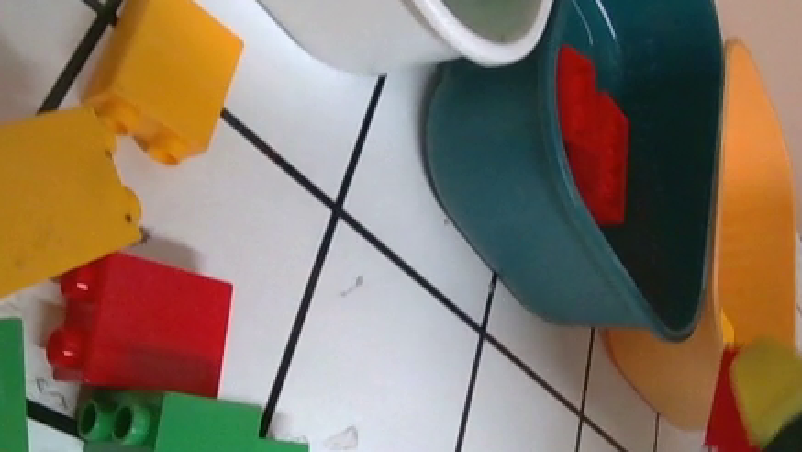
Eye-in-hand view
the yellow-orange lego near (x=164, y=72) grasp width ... 32 mm
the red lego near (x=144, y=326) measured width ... 40 mm
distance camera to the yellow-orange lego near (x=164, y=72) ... 191 mm
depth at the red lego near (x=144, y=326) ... 177 mm
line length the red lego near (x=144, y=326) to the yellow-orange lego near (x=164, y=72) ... 66 mm
